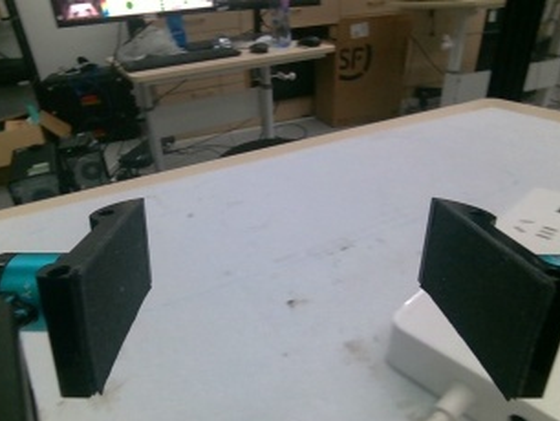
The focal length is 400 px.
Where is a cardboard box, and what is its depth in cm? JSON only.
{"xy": [359, 74], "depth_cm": 259.8}
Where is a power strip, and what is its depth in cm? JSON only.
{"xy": [559, 224], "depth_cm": 27.3}
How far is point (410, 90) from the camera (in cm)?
283.8
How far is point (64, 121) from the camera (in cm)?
256.8
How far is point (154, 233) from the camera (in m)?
0.364
